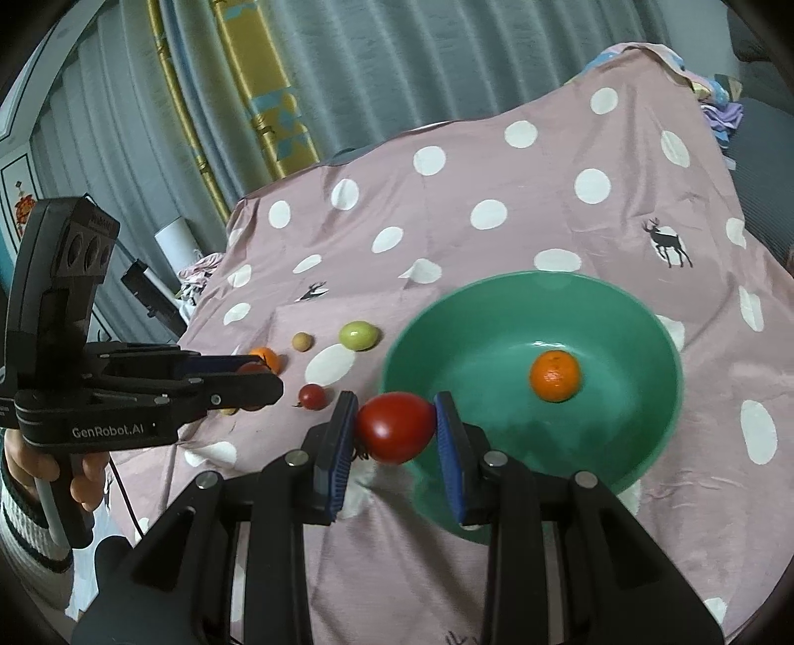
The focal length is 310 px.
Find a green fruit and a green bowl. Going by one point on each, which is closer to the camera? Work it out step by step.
Green fruit: pixel (360, 337), depth ≈ 35.2 cm
Green bowl: pixel (475, 343), depth ≈ 28.1 cm
Comparison: 28.1 < 35.2
Answer: green bowl
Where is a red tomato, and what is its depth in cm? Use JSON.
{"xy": [395, 424], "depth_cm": 10.3}
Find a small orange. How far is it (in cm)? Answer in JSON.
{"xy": [555, 375], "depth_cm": 21.1}
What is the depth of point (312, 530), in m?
0.171
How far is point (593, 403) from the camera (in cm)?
20.4
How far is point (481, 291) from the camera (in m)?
0.263
